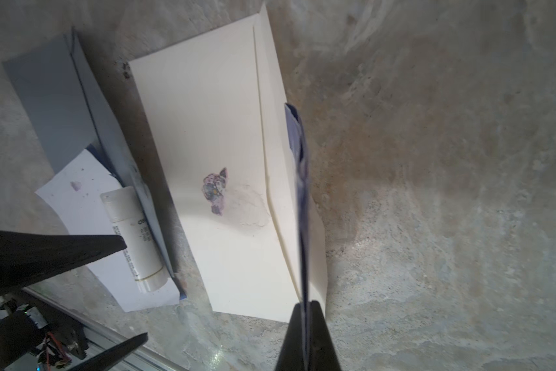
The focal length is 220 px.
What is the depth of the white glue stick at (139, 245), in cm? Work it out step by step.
True span ≈ 9.7 cm
Edge pixels: (116, 189), (157, 289)
Apparent span = √((157 - 116)² + (289 - 189)²) = 108 px
Depth = focal length × true span / apparent span = 220 × 9.7 / 108 = 19.8 cm
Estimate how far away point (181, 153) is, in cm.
18.2
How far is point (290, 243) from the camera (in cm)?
17.2
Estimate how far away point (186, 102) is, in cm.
16.6
